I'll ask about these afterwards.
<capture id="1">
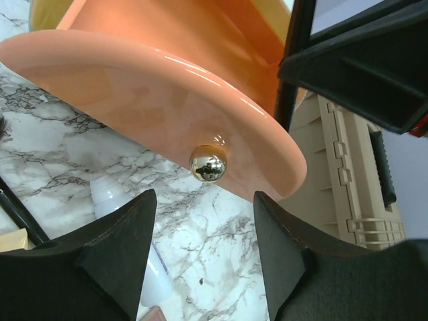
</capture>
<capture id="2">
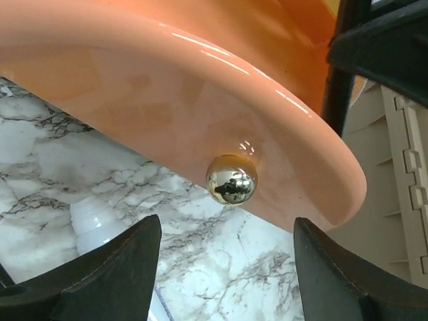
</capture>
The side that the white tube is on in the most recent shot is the left.
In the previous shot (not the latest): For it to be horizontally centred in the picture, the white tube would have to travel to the right.
